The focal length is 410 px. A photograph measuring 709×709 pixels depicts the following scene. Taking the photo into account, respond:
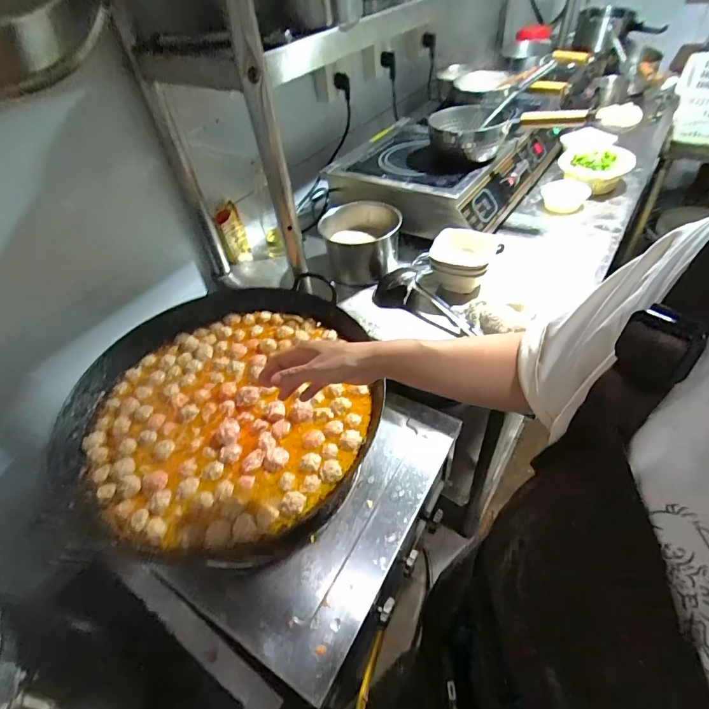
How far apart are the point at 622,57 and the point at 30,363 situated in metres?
2.042

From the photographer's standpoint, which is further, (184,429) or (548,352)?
(184,429)

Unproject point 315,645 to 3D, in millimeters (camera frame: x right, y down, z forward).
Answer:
(-51, 383, 537)

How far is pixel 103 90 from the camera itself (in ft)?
2.152

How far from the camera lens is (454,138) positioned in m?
0.849

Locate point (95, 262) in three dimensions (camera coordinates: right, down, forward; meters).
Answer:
(-0.528, -0.188, 0.833)

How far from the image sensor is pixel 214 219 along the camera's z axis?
0.896 m

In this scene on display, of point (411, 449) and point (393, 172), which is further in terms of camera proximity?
point (393, 172)

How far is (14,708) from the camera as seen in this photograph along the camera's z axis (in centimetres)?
45.6

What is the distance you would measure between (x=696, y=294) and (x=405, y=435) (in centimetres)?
56.5

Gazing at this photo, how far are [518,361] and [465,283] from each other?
1.398 ft

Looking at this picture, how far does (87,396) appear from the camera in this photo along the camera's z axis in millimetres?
656

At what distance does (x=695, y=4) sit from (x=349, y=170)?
7.178 feet

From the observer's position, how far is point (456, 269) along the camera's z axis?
767 millimetres

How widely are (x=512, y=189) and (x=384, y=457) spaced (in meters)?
0.700

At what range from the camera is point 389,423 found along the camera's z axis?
29.67 inches

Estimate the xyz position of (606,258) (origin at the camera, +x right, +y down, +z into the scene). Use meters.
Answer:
(0.534, -0.203, 0.866)

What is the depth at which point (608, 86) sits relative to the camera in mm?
1380

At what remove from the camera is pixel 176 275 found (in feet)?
3.034

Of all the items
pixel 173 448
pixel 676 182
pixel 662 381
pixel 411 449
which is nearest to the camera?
pixel 662 381

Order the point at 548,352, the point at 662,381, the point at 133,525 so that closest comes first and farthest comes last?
the point at 662,381 → the point at 548,352 → the point at 133,525

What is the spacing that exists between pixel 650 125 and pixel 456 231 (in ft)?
3.321

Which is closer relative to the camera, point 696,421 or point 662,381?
point 696,421
